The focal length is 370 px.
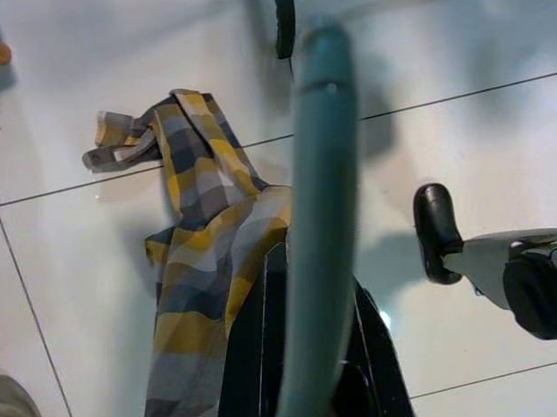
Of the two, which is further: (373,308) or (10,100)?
(10,100)

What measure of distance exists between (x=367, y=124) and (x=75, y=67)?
51.3cm

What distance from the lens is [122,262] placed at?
65.4 cm

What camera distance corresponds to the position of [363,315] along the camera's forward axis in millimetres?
80

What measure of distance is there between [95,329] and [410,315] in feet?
1.97

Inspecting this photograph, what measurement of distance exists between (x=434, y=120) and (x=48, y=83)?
67.6 cm

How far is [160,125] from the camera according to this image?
1.765 ft

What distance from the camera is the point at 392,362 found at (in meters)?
0.07

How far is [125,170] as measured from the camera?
0.63 m

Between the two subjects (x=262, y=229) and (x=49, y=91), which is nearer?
(x=262, y=229)

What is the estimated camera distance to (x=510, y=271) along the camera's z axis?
384 millimetres

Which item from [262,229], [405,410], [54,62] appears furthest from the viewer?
[54,62]

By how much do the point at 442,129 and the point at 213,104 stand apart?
41.0cm

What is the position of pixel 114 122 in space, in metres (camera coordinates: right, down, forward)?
(-0.279, -0.146, 0.608)

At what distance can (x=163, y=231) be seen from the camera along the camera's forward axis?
2.127 feet

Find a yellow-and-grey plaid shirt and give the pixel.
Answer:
[200,264]

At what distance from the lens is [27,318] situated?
65.8 cm

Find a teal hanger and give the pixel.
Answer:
[318, 220]

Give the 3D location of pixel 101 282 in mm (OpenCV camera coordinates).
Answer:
(-326, 136, 657)
